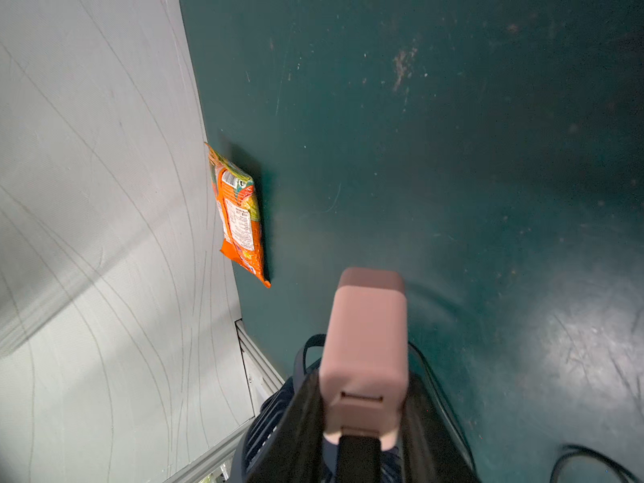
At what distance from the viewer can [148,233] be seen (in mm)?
499

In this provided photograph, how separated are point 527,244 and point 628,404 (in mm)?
78

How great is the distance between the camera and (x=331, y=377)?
7.8 centimetres

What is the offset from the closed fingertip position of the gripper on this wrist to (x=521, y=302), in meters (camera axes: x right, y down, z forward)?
(0.096, -0.018, 0.040)

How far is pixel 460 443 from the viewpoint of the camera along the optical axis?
19.0 centimetres

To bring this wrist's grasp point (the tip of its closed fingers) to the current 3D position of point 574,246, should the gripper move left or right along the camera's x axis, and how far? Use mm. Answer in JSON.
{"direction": "right", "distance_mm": 104}

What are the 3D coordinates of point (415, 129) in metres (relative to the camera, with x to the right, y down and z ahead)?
(0.059, -0.065, 0.162)

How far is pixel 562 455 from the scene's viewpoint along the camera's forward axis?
0.447 ft

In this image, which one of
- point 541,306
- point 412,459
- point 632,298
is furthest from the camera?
point 541,306

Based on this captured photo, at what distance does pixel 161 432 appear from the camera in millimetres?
609

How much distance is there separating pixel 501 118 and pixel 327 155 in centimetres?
13.9

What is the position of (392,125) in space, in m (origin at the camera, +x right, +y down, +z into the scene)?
(0.048, -0.072, 0.175)

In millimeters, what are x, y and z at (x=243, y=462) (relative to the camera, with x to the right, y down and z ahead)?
(-57, 153, 213)

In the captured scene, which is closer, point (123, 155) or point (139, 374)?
point (123, 155)

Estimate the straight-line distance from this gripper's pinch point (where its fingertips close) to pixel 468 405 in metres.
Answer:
0.13

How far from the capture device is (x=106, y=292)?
48.9 cm

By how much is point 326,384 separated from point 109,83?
52.0cm

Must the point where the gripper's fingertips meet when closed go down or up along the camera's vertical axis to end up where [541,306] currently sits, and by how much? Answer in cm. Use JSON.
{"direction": "up", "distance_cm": 1.8}

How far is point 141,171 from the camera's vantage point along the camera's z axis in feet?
1.54

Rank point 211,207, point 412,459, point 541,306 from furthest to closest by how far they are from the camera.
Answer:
point 211,207
point 541,306
point 412,459

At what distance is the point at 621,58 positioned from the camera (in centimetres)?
8.7

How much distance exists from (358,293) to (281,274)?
279 millimetres

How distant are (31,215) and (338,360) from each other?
0.53 metres

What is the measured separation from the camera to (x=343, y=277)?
102 millimetres

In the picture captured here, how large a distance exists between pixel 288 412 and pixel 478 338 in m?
0.13

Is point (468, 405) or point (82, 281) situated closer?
point (468, 405)

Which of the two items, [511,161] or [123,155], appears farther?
[123,155]
